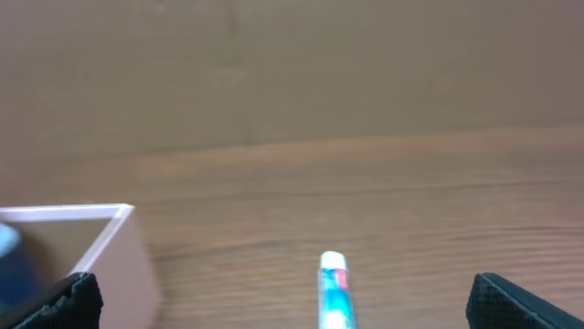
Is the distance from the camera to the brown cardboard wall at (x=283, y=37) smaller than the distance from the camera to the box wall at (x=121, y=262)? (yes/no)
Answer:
no
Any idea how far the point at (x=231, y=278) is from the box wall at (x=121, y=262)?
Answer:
It's about 118 mm.
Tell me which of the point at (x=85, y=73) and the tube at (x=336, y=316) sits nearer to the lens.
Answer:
The tube at (x=336, y=316) is in front.
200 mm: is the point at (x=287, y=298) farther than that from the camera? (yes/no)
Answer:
yes
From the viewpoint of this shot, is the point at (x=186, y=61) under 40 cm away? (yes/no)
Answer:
no
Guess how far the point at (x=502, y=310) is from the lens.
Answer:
Looks like 83 mm.
